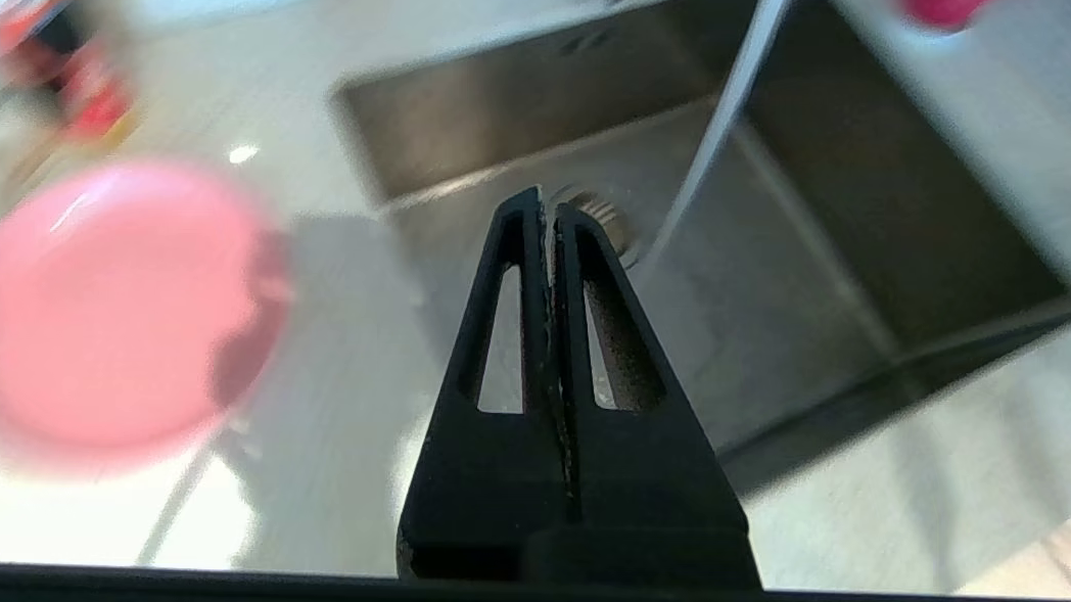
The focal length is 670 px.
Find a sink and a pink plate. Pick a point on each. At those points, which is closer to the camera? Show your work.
Sink: pixel (924, 204), depth ~ 65.7 cm
Pink plate: pixel (98, 305), depth ~ 43.3 cm
Depths: 43.3 < 65.7
Answer: pink plate
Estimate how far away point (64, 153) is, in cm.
47.6
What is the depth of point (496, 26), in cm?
59.1
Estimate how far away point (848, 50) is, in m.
0.682
